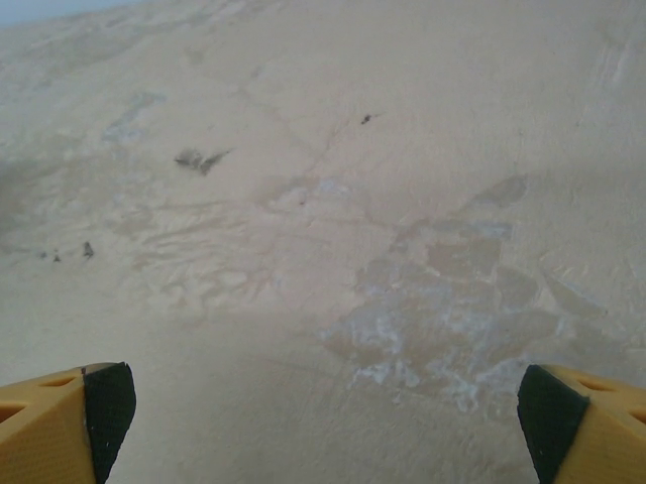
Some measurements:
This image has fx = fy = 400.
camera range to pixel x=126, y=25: 377 millimeters
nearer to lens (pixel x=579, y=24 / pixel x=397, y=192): pixel x=397, y=192
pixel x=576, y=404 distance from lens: 74 millimeters
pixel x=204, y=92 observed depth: 276 millimeters
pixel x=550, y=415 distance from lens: 82 millimeters
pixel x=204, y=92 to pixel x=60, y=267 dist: 150 millimeters
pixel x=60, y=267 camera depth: 194 millimeters
